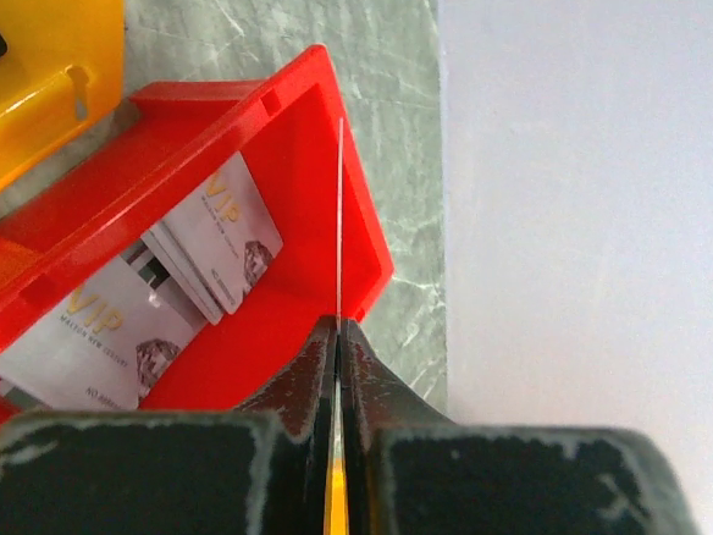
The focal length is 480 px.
From where this photo was taken, how far away is the spot at pixel (554,40)?
[A] 0.217 metres
[B] 0.133 metres
[C] 0.355 metres
[D] 0.579 metres
[C] 0.355 metres
Where along the depth axis is the spot at pixel (67,230), counting from the camera?
[A] 0.148 metres
[B] 0.220 metres
[A] 0.148 metres
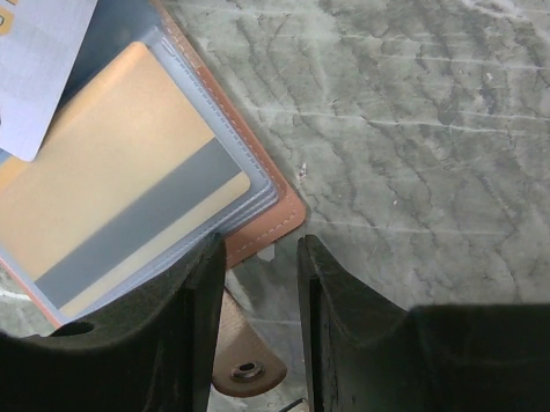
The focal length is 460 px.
From where this photo was taken, how far away is the spot at pixel (258,406)?
[A] 0.177 metres
[B] 0.275 metres
[A] 0.177 metres
Where along the depth axis is the spot at pixel (112,326), counting from the camera?
[A] 0.076 metres
[B] 0.037 metres
[C] 0.158 metres
[A] 0.076 metres
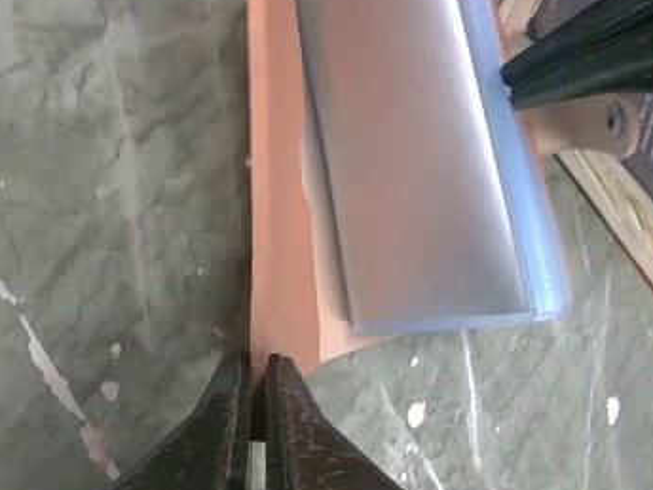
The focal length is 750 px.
From where this photo was taken, how far away is the spot at pixel (46,439)?
[A] 0.282 metres
[B] 0.536 metres
[C] 1.020 metres
[D] 0.148 metres
[D] 0.148 metres
Where along the depth axis is the spot at pixel (606,301), counting from the camera?
[A] 0.736 metres
[B] 0.292 metres
[C] 1.170 metres
[D] 0.464 metres
[B] 0.292 metres
